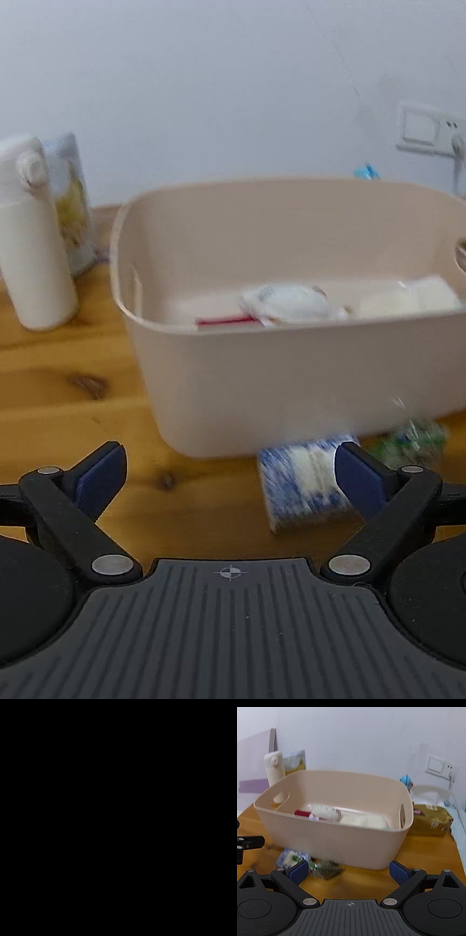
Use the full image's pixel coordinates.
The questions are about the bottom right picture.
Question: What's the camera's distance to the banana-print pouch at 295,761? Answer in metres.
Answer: 0.449

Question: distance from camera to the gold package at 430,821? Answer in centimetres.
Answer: 28.9

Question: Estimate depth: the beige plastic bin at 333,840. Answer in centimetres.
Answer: 19.4

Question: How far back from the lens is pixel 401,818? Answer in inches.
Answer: 10.9

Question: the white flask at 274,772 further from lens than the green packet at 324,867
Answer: Yes

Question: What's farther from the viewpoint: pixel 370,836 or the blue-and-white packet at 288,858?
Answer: blue-and-white packet at 288,858

